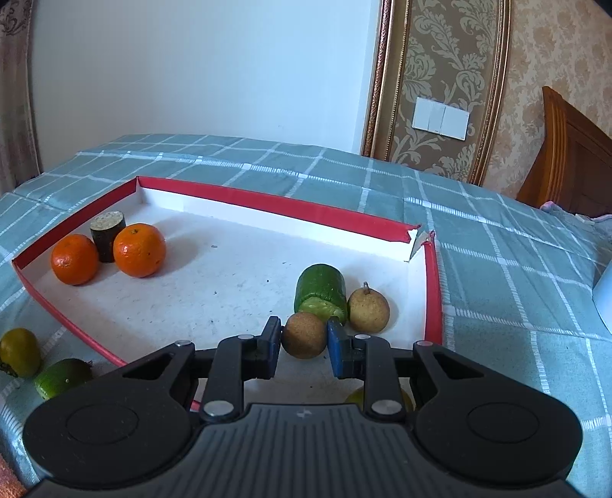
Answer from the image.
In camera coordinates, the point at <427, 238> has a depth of 8.9 inches.
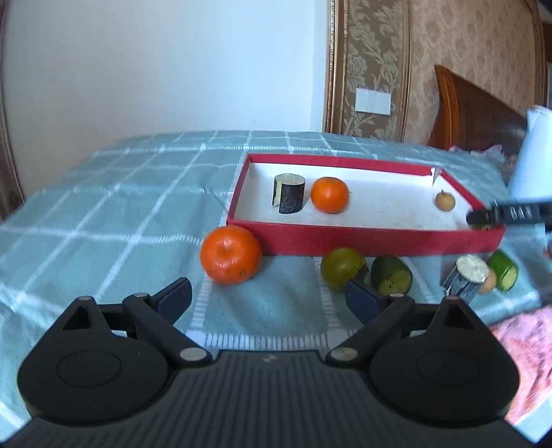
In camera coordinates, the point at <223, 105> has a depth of 31.8 inches.
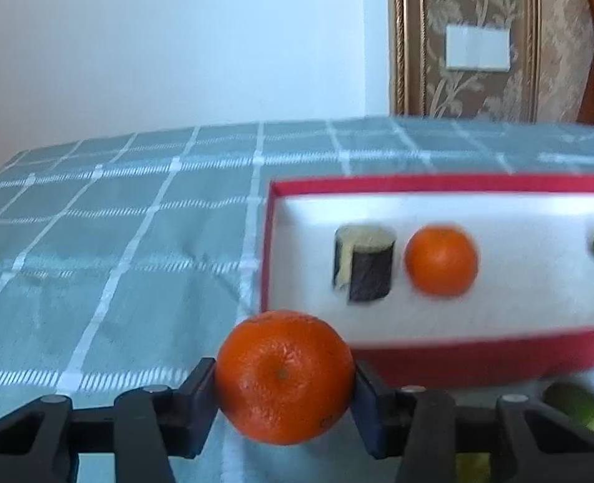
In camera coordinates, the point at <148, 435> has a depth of 3.1 inches.
